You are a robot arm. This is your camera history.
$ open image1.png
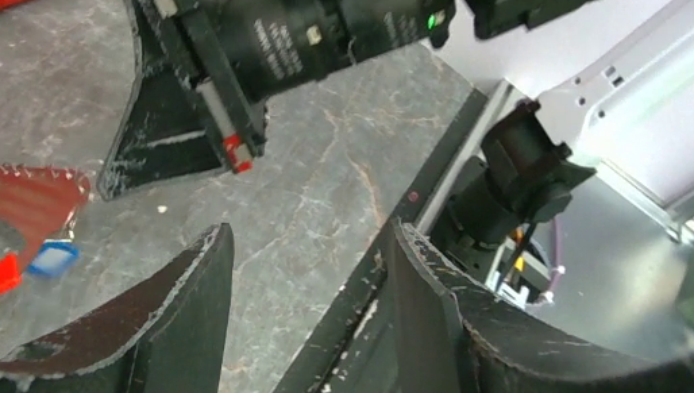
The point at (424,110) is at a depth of 27.5 inches.
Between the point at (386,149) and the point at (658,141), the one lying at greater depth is the point at (658,141).
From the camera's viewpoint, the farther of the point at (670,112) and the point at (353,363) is the point at (670,112).
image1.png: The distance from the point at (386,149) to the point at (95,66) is 11.8 inches.
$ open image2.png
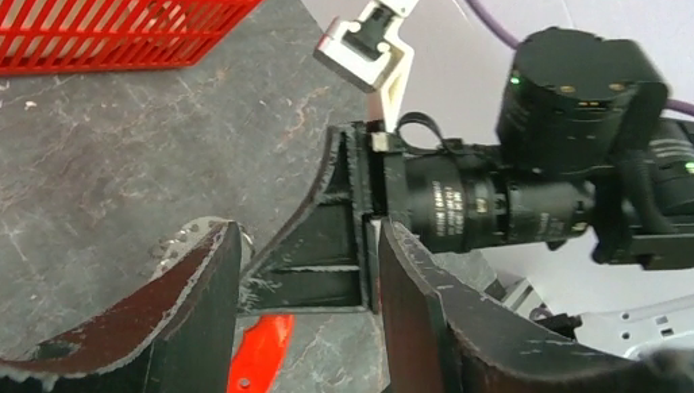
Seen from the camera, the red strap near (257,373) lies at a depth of 12.9 inches.
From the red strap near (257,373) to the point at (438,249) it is 4.8 inches.
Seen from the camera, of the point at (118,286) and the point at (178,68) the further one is the point at (178,68).
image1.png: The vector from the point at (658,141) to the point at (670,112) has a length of 1.7 inches.
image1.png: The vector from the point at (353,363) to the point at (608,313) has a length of 12.8 inches.
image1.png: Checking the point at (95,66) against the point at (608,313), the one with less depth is the point at (95,66).
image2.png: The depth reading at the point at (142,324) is 3.3 inches.
